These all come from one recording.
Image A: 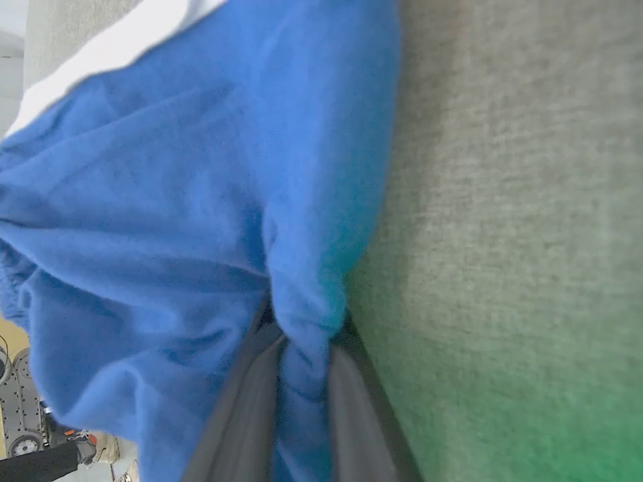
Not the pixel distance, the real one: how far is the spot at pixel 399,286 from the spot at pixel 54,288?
around 4.2 inches
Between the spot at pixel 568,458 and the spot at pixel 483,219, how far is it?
around 1.9 inches
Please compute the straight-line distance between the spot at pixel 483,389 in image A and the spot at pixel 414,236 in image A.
around 1.4 inches
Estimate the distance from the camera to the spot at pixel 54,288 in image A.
around 4.0 inches
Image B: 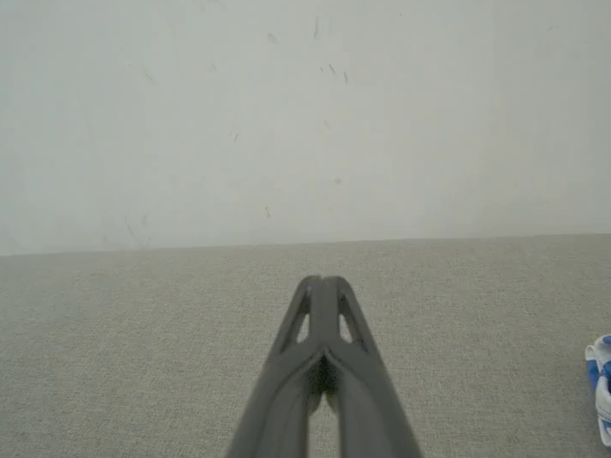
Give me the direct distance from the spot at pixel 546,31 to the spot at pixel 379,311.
around 17.1 inches
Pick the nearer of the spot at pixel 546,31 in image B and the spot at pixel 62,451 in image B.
the spot at pixel 62,451 in image B
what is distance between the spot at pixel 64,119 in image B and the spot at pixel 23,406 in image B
around 21.0 inches
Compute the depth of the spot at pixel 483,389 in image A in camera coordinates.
around 2.7 inches
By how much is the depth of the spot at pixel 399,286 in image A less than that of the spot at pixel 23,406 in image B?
9.4 inches
